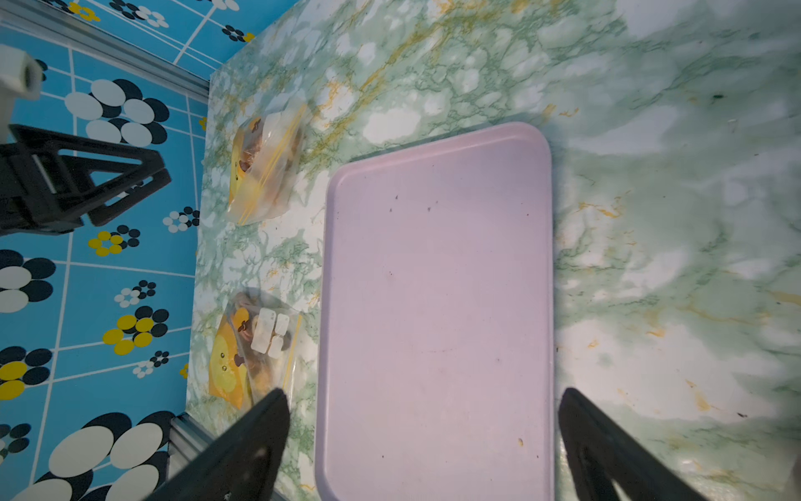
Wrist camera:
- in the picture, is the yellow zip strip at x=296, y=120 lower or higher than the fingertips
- Higher
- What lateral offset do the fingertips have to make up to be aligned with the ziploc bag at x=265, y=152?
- Left by 22.9 centimeters
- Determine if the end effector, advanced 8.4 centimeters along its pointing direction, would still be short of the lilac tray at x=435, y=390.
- Yes
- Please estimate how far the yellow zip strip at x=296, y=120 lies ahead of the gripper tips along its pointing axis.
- Roughly 37.0 centimeters
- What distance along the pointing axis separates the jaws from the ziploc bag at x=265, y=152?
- Roughly 36.7 centimeters
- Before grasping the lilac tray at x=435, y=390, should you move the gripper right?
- Yes
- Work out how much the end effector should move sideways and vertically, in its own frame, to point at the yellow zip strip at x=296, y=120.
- Left by 17.6 centimeters and up by 5.9 centimeters
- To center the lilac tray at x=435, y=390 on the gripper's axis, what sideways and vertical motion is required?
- Right by 1.7 centimeters and down by 14.4 centimeters
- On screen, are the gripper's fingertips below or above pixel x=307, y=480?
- Above
